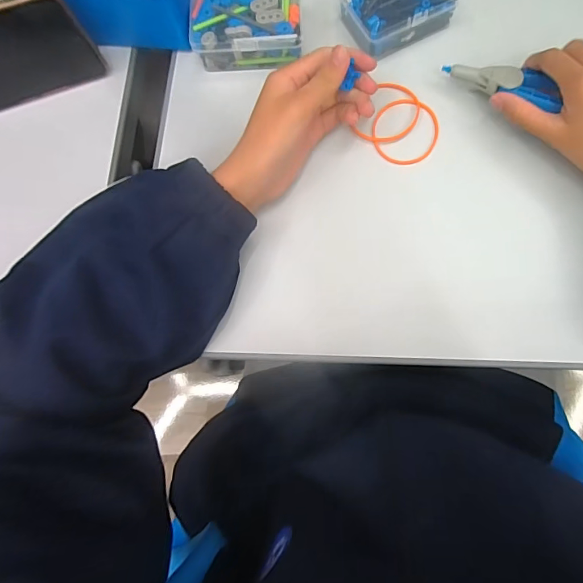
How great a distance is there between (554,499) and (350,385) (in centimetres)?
20.5

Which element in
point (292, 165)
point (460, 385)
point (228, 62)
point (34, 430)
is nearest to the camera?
point (34, 430)

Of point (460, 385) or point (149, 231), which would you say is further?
point (460, 385)

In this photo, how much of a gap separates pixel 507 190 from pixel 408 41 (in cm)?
16.4

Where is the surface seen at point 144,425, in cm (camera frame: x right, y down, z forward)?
(-11.0, 10.1, 36.4)

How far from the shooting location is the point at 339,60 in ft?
0.940

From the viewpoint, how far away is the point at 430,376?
425 mm

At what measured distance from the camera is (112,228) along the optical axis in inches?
12.01

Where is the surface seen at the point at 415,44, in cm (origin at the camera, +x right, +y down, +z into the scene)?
(11.5, -23.0, 35.2)

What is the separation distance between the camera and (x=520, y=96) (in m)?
0.296

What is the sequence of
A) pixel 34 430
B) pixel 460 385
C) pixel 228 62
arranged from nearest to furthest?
pixel 34 430
pixel 228 62
pixel 460 385

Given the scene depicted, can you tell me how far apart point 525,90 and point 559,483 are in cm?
28.7

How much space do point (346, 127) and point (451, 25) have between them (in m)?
0.150

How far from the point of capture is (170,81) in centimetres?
37.7

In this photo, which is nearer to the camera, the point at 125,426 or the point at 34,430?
the point at 34,430

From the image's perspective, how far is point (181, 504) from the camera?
463mm

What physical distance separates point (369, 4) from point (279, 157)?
175 millimetres

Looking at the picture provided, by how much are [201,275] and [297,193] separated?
10.4 centimetres

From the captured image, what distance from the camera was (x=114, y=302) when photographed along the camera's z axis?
0.943 ft

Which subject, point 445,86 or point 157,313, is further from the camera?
point 445,86

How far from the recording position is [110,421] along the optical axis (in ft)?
1.043

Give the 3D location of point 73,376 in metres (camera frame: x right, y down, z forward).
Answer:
(-0.126, 0.047, 0.281)

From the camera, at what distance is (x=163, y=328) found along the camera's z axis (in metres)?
0.296
